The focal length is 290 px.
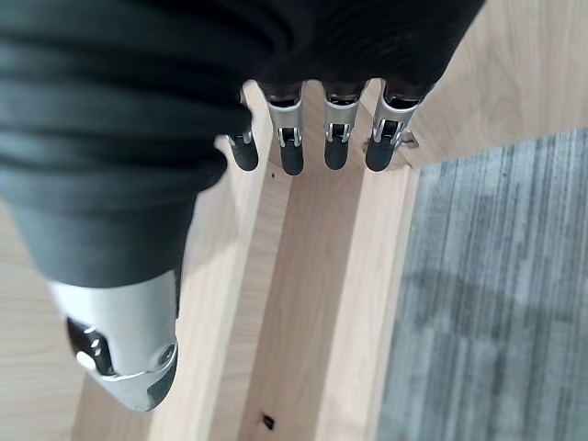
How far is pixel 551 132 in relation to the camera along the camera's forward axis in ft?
1.57

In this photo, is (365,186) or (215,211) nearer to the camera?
(215,211)

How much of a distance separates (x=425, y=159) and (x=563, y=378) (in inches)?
17.28

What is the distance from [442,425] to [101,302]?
68.6 centimetres

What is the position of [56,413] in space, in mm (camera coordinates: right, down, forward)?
(-382, 305, 485)

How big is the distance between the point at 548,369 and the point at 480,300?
139 mm

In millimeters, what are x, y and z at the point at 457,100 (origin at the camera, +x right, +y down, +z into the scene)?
(262, -200, 430)

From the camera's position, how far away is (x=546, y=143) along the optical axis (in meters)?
0.53

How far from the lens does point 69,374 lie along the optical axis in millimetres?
497

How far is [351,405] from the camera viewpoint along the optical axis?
59.4 centimetres

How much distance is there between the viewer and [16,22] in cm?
3.6

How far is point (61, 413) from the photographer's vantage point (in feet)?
1.60

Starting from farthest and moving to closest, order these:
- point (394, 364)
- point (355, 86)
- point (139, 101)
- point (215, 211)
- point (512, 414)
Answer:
1. point (394, 364)
2. point (512, 414)
3. point (215, 211)
4. point (355, 86)
5. point (139, 101)

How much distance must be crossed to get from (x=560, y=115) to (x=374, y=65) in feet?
1.84

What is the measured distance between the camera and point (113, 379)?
69 mm

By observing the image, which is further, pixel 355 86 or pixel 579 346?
pixel 579 346

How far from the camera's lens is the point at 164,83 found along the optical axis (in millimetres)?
47

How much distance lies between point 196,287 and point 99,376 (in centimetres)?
31.4

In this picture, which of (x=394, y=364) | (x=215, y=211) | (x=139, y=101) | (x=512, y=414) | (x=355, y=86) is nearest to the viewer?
(x=139, y=101)

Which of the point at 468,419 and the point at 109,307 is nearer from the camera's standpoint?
the point at 109,307

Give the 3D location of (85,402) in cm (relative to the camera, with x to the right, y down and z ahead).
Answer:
(-33.6, 28.9, 49.4)

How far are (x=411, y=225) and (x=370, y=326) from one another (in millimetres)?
244

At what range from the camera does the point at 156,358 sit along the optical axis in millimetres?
72
